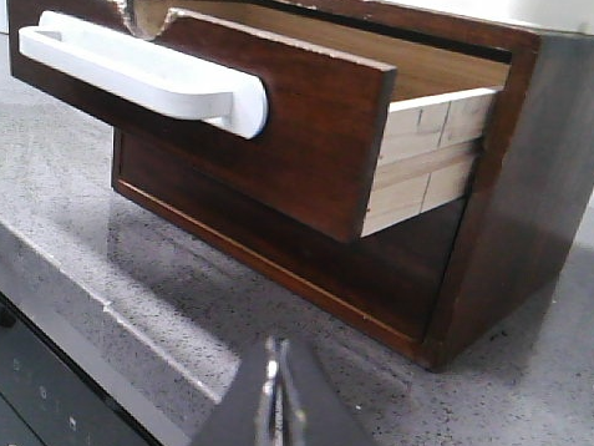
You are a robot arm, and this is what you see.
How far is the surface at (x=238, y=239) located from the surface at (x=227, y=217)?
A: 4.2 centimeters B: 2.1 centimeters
B

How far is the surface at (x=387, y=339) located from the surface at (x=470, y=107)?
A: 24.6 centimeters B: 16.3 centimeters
B

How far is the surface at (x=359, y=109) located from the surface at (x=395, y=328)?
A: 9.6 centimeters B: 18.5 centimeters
B

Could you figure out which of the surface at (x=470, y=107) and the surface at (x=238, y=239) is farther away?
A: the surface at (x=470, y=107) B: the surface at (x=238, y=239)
B

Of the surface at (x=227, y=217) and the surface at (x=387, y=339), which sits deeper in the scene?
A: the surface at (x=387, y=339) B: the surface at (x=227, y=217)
B

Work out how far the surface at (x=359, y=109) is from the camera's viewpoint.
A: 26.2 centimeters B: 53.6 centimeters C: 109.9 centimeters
A

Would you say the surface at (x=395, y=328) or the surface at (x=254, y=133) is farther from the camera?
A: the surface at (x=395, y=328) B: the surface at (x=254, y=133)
A

